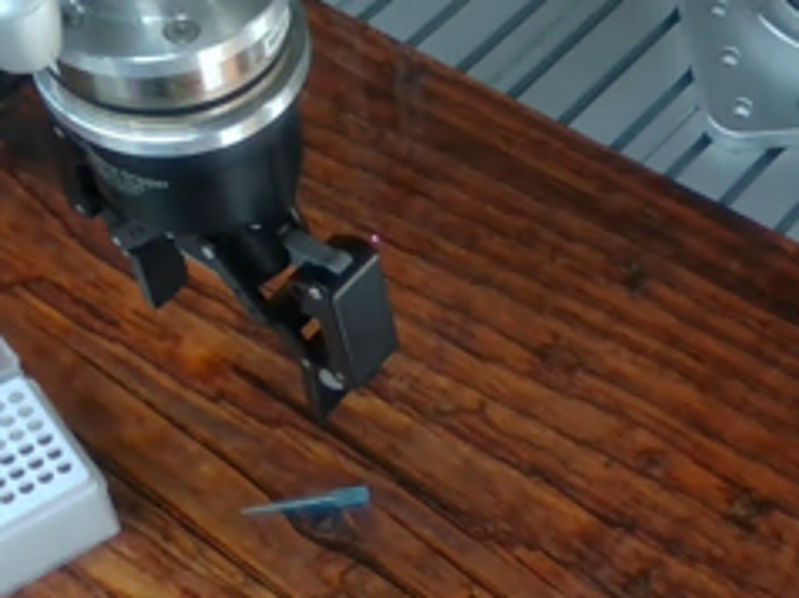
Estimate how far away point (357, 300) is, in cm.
55.8
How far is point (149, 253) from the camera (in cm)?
63.0
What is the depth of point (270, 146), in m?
0.516
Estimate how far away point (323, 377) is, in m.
0.601
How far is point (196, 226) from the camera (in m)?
0.525
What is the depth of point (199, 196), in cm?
51.3
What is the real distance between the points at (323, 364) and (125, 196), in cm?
10.2
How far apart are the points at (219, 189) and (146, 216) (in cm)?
3.0
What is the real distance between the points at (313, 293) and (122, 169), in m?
0.076
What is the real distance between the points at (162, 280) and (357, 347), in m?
0.118
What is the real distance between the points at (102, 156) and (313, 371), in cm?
11.8
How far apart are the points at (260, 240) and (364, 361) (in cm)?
6.2
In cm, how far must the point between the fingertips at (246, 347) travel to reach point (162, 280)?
4.5
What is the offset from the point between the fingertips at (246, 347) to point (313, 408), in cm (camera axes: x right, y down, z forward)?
3.2, 2.7, -2.7
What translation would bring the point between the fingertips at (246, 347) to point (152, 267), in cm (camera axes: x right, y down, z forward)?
-3.7, -3.2, -0.9
